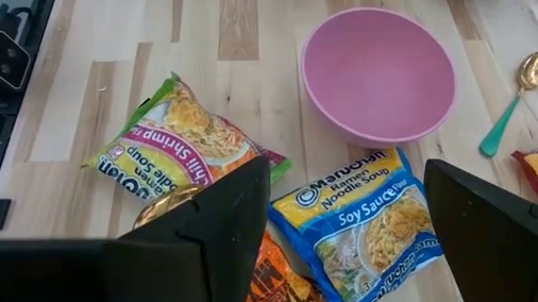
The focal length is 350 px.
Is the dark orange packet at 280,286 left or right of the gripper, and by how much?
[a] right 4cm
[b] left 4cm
[b]
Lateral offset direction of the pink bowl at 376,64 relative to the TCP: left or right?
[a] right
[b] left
[a]
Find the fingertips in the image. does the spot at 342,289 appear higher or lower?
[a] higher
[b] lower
[b]
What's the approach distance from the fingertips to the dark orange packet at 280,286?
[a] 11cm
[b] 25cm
[a]
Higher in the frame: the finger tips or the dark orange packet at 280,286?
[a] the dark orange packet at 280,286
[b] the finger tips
[b]
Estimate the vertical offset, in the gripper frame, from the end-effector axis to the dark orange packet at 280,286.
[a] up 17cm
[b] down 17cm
[b]
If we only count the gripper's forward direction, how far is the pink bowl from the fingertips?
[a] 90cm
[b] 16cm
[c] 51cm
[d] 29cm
[d]
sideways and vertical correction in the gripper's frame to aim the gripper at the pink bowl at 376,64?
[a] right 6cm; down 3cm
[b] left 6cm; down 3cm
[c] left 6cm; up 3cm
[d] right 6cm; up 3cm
[a]
